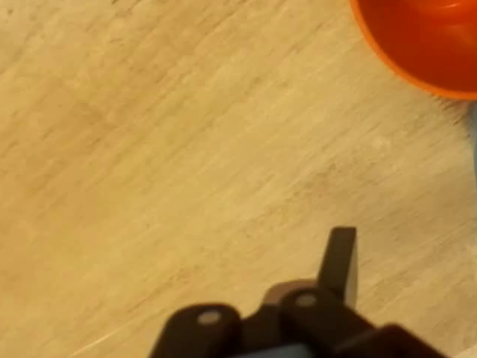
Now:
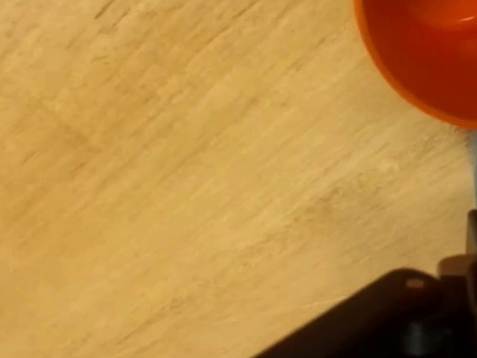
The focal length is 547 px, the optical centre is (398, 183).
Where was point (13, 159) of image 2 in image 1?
[35, 134]
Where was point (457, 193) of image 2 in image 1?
[446, 169]
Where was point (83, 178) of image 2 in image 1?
[99, 153]
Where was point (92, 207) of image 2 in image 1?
[107, 181]
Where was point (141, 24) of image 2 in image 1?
[154, 9]
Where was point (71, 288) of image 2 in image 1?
[85, 257]
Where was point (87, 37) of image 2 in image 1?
[105, 21]
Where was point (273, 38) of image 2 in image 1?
[275, 22]
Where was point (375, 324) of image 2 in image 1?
on the gripper
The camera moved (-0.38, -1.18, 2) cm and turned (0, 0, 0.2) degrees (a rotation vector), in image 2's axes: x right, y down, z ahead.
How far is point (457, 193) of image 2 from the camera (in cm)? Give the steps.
Match in image 1: (446, 169)
Lens distortion: small
Corrected for the turn = (446, 169) rotated by (0, 0, -0.2) degrees = (446, 169)
Disparity in y = 169 − 193 = -24 px
Pixels from centre = 169 − 183 = -14 px
Depth = (focal length × move down − pixels from centre × move ahead) ÷ disparity = (547 × (-1.18) − (-14) × 2) ÷ (-24) = (-645.46 − (-28)) ÷ (-24) = -617.46 ÷ (-24) = 25.7 cm
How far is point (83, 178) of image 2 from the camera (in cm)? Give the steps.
Match in image 1: (99, 153)
Lens distortion: small
Corrected for the turn = (99, 153) rotated by (0, 0, -0.2) degrees = (99, 154)
Disparity in y = 154 − 178 = -24 px
Pixels from centre = 154 − 183 = -29 px
Depth = (focal length × move down − pixels from centre × move ahead) ÷ disparity = (547 × (-1.18) − (-29) × 2) ÷ (-24) = (-645.46 − (-58)) ÷ (-24) = -587.46 ÷ (-24) = 24.5 cm
